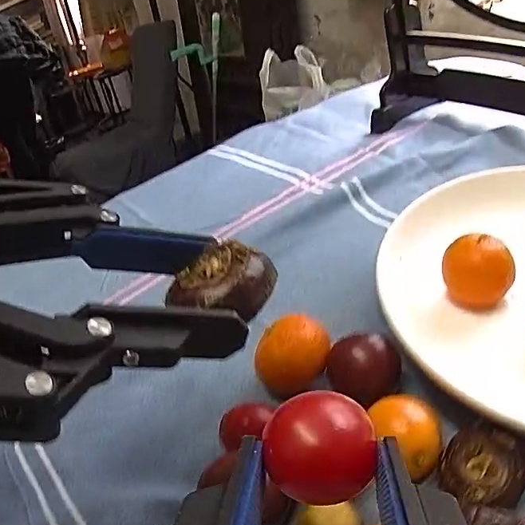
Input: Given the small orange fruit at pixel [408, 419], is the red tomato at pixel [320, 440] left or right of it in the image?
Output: left
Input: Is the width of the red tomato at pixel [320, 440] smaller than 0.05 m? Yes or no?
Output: yes
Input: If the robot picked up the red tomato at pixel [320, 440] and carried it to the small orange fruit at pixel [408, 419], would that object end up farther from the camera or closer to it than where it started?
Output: farther
